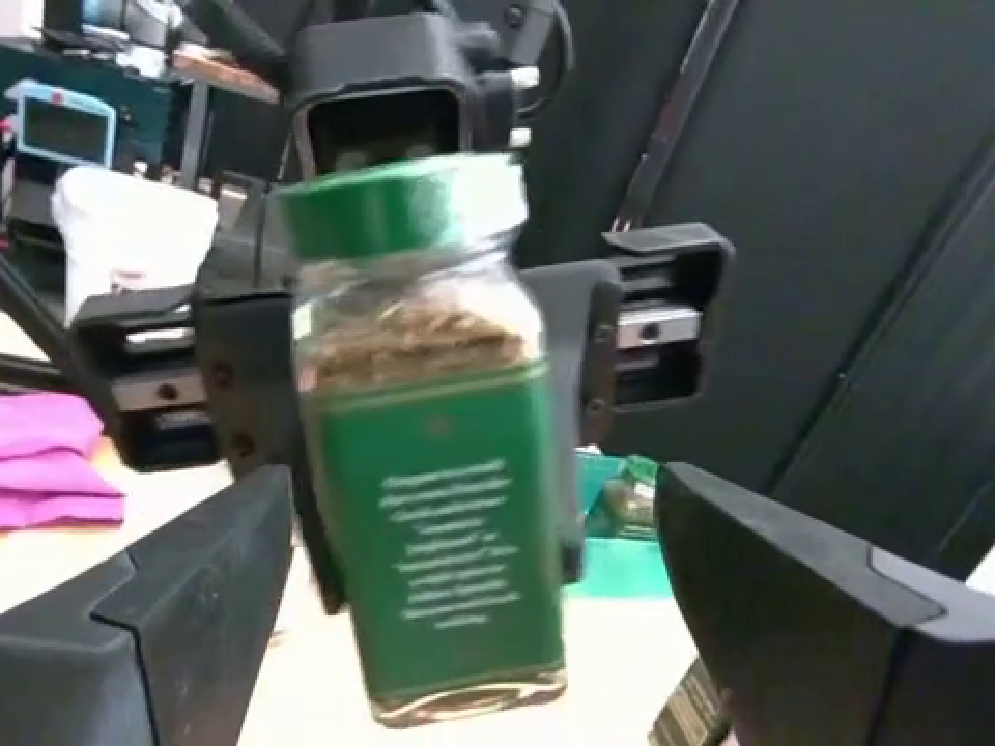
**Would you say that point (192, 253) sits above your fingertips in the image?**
Yes.

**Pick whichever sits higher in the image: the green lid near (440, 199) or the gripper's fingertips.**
The green lid near (440, 199).

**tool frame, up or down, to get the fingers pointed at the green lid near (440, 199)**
Up.

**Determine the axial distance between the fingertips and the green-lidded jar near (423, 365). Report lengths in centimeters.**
0.8 centimeters.

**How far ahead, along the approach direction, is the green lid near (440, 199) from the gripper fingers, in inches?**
0.6 inches.

